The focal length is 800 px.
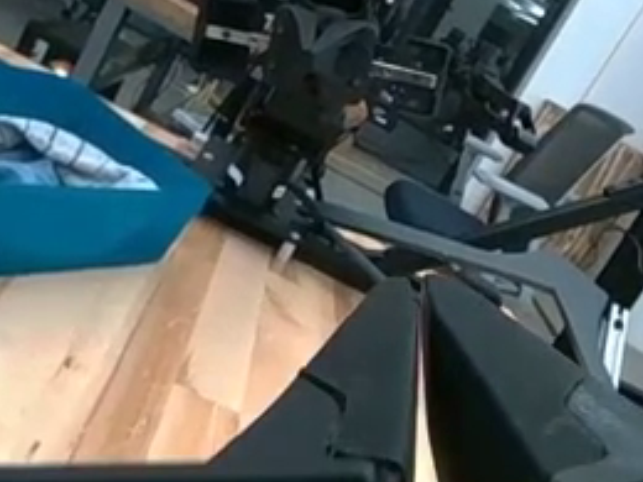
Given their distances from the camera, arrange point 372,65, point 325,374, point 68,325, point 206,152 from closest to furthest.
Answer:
1. point 325,374
2. point 68,325
3. point 372,65
4. point 206,152

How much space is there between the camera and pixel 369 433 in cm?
6.5

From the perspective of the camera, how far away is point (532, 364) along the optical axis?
0.254 feet

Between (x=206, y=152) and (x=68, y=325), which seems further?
(x=206, y=152)

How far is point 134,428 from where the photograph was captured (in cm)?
42.5

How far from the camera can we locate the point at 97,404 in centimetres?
42.8

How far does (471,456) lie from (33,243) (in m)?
0.45

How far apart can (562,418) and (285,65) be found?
0.58 meters

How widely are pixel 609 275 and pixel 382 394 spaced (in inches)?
29.82

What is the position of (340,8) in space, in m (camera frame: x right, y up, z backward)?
(0.015, 0.179, -0.604)

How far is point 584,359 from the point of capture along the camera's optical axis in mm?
680

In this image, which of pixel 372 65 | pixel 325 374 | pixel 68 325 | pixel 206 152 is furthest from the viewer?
pixel 206 152

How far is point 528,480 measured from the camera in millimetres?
64

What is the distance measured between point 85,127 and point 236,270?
174mm

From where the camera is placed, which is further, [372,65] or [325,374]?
[372,65]

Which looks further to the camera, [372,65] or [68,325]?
[372,65]

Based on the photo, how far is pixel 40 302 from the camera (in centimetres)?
48.4

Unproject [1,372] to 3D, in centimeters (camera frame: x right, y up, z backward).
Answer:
(-16.0, -6.5, -41.2)

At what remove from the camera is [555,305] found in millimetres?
726

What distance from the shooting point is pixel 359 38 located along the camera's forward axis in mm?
598

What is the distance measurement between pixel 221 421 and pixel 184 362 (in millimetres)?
54

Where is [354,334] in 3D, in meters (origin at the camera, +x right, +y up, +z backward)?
(0.004, -0.010, -0.085)

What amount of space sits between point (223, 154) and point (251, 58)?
190mm
